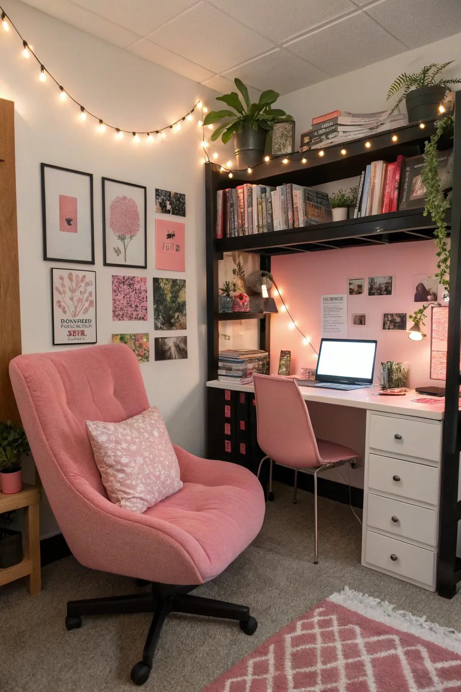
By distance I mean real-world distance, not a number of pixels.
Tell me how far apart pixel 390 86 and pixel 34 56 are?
6.06ft

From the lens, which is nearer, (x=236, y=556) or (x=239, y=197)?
(x=236, y=556)

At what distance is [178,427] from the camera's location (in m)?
3.01

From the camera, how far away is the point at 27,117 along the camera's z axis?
2256 mm

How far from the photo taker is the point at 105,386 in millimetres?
2250

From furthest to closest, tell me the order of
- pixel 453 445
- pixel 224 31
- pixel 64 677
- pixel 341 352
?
pixel 341 352 → pixel 224 31 → pixel 453 445 → pixel 64 677

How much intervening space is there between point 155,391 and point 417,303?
5.06 ft

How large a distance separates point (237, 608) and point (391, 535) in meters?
0.81

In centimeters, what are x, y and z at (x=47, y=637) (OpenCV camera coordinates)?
(-67, 107, 182)

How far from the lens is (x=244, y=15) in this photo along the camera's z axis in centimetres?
232

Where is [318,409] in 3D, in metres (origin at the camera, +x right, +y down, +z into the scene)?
(0.57, 0.41, 3.20)

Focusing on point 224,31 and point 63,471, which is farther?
point 224,31

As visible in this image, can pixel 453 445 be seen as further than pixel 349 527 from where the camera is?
No

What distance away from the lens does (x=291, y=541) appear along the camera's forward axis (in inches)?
99.9

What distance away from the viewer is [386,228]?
2332 millimetres

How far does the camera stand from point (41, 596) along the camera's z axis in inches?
81.7

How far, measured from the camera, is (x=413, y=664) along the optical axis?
167 centimetres

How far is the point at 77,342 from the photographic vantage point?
2.47m

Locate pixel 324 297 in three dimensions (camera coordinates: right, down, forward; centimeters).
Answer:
(59, -31, 312)

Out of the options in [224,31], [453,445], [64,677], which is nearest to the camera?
[64,677]

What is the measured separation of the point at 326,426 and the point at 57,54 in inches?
98.9

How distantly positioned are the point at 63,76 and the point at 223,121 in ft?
3.77

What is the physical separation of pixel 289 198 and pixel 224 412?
1.33 metres
